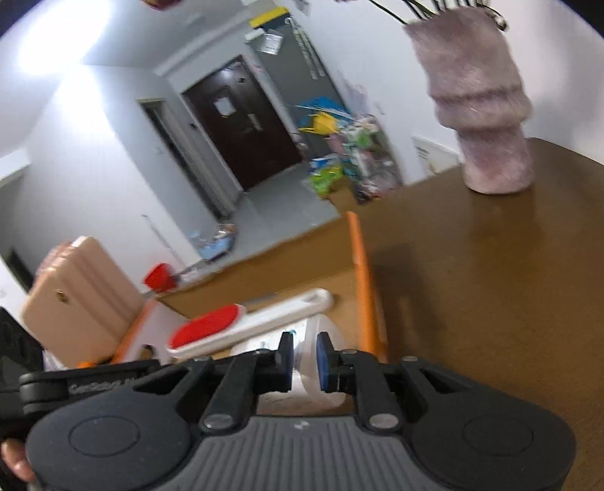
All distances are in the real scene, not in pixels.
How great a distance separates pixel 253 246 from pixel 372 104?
65.52 inches

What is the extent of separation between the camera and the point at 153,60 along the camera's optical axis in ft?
8.862

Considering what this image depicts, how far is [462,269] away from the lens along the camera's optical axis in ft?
0.794

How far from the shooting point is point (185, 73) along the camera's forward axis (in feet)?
10.910

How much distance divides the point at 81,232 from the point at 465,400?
11.670ft

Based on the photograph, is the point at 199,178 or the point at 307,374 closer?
the point at 307,374

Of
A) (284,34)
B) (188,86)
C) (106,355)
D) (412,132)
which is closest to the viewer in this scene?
(106,355)

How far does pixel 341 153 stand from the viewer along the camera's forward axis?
7.292 ft

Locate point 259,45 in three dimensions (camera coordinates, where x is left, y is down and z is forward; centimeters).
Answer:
(42.6, -216.4, 199.0)

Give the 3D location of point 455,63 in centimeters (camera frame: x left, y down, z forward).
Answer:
(-15.9, -22.0, 20.1)

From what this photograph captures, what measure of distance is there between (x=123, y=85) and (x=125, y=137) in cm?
94.0

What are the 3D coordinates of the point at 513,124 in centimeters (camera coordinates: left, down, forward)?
(-23.7, -16.7, 21.5)

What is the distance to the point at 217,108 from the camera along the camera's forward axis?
12.362ft

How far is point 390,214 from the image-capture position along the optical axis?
381mm

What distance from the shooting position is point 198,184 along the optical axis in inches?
134.21

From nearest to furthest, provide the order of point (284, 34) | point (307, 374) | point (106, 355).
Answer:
point (307, 374), point (106, 355), point (284, 34)

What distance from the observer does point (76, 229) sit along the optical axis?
241.3cm

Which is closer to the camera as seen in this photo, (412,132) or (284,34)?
(412,132)

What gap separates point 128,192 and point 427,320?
2.869 metres

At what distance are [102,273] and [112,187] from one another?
248.4 centimetres

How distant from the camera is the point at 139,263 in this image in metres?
2.715

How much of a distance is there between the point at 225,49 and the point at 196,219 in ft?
9.358

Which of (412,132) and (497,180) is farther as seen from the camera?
(412,132)
